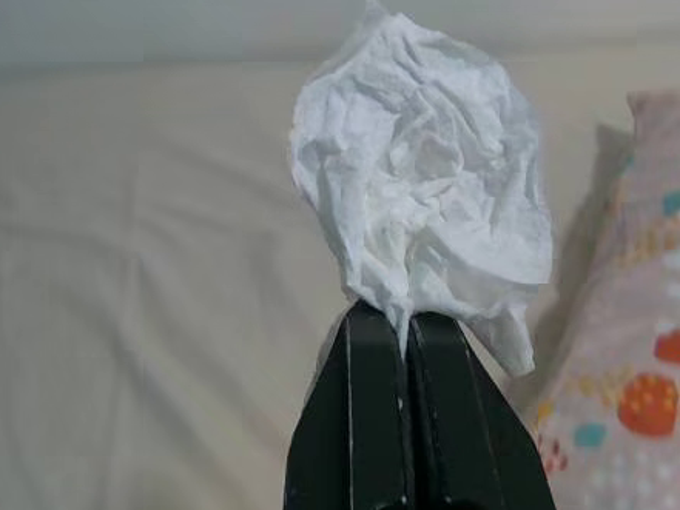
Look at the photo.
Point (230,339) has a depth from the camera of 52 cm.
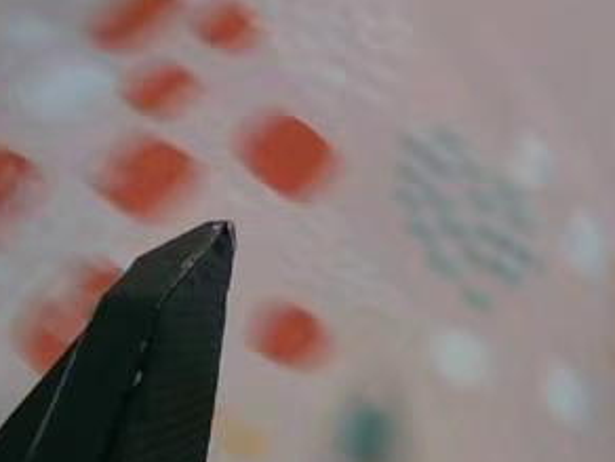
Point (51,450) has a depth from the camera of 8 cm.
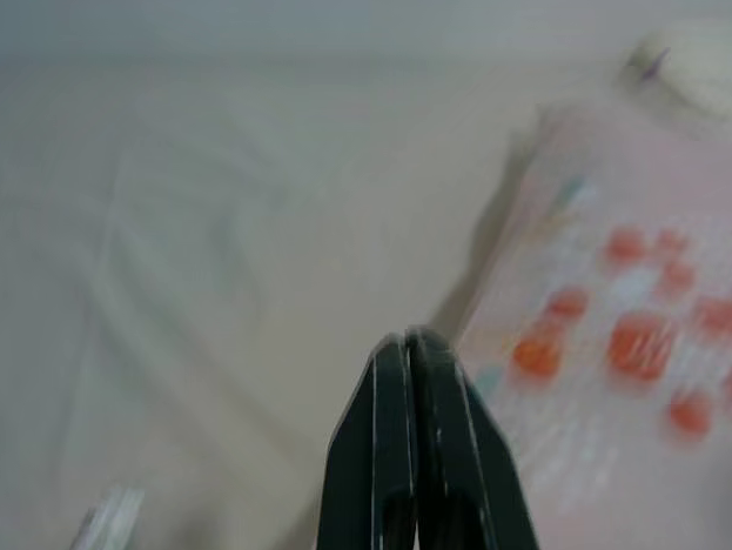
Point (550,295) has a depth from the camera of 32 cm.
